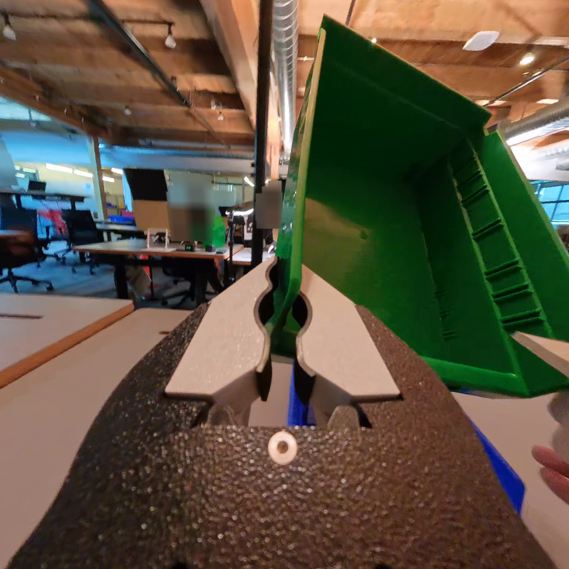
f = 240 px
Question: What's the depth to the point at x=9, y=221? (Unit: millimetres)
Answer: 2961 millimetres.

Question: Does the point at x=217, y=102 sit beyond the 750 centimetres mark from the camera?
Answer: No.

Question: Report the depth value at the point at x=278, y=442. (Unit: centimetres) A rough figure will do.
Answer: 5 centimetres.

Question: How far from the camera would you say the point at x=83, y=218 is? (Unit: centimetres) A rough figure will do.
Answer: 376 centimetres.

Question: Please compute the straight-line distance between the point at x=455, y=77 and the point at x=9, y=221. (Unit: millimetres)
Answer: 6513 millimetres.

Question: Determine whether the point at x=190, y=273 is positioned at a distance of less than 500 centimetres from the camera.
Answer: Yes.

